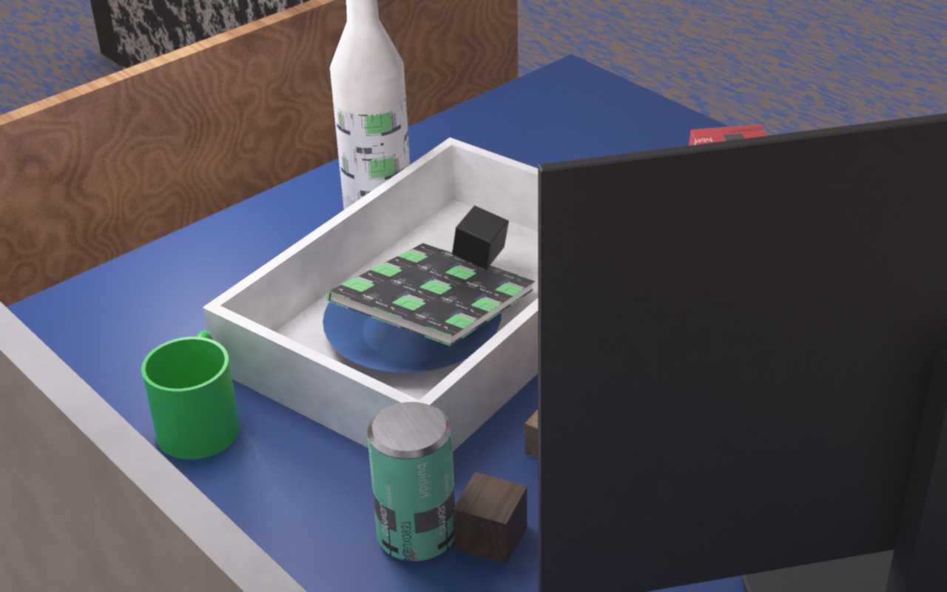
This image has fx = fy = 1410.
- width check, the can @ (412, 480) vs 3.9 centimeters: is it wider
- Yes.
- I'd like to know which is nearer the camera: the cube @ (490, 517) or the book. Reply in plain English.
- That would be the cube.
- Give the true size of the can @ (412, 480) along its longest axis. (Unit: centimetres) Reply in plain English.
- About 13.3 centimeters.
